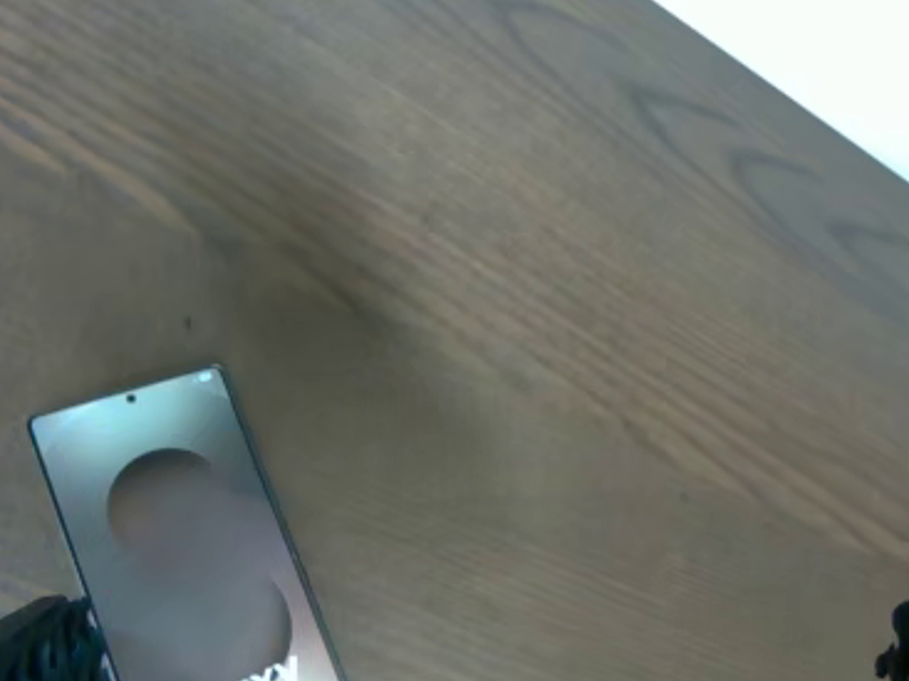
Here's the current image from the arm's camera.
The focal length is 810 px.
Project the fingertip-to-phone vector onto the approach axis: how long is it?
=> Around 7.0 inches.
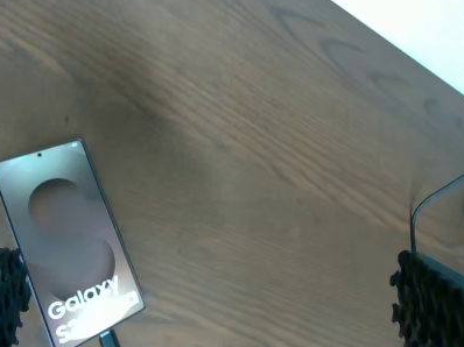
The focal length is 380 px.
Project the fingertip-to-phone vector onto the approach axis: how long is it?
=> Around 7.1 inches.
